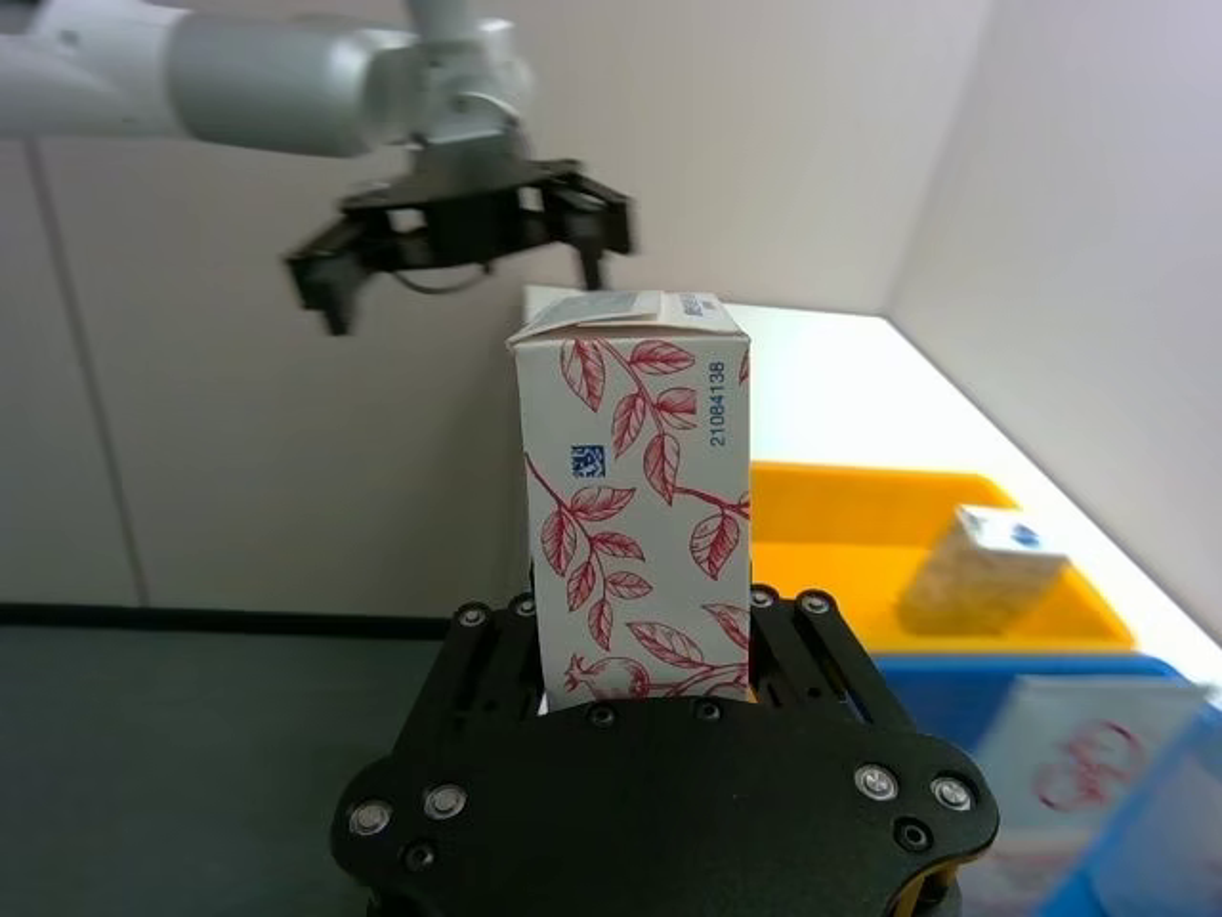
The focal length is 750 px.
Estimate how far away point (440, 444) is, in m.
1.031
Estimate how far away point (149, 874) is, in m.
0.887
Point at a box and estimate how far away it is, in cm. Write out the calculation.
Position in the image: (631, 377)
Edge pixels: (530, 504), (747, 490)
Size in pixels = sqrt((747 - 530)^2 + (504 - 490)^2) = 217 px
Physical size ≈ 3.7 cm
Depth = focal length * physical size / size in pixels = 750 * 3.7 / 217 = 12.8 cm
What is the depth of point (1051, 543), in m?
0.423
